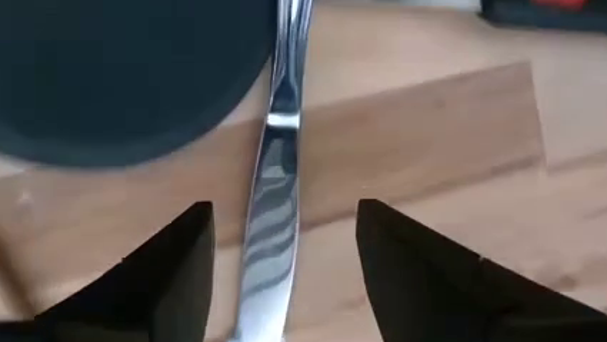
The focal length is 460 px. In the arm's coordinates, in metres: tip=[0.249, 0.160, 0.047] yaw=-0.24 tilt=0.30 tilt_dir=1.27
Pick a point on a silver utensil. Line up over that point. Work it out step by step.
Silver utensil: pixel (276, 152)
Spot straight below the gripper: (275, 178)
Offset right in the picture ≈ 0.000 m
Offset up in the picture ≈ 0.009 m
Picture right, in the arm's axes = (cos(yaw), sin(yaw)) = (cos(-0.24), sin(-0.24)) = (0.971, -0.238)
Picture up, in the arm's axes = (-sin(yaw), cos(yaw)) = (0.238, 0.971)
Move = offset right * picture right + offset up * picture up = 0.000 * (0.971, -0.238) + 0.009 * (0.238, 0.971) = (0.002, 0.009) m
New position = tip + move = (0.249, 0.160) + (0.002, 0.009) = (0.251, 0.169) m
Length of the move = sqrt(0.002^2 + 0.009^2) = 0.009 m
Already lined up (within 0.02 m)? 0.009 < 0.02, so yes
